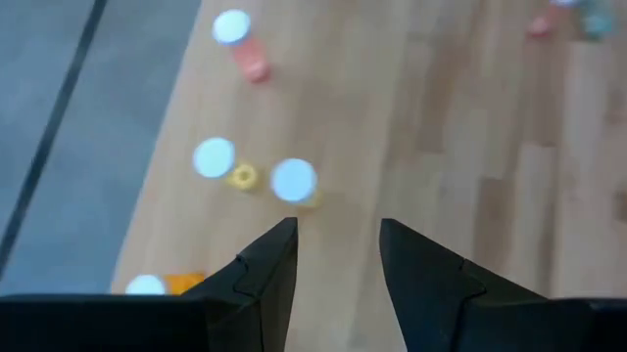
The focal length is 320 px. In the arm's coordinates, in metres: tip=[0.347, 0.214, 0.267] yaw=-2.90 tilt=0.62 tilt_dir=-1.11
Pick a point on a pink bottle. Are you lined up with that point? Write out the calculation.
Pink bottle: at (231, 23)
Where the gripper would land if it went straight down: (357, 248)
Error right in the picture: about -0.080 m
Error up in the picture: about 0.153 m
Picture right, in the arm's axes = (cos(yaw), sin(yaw)) = (cos(-2.90), sin(-2.90)) = (-0.971, -0.239)
Picture up, in the arm's axes = (-sin(yaw), cos(yaw)) = (0.239, -0.971)
Move = error right * picture right + error up * picture up = -0.080 * (-0.971, -0.239) + 0.153 * (0.239, -0.971) = (0.114, -0.129) m
Goal = tip + move = (0.347, 0.214) + (0.114, -0.129) = (0.461, 0.085) m
Length of the move = sqrt(0.114^2 + (-0.129)^2) = 0.172 m
Lined up (within 0.02 m)? 0.172 >= 0.02, so no
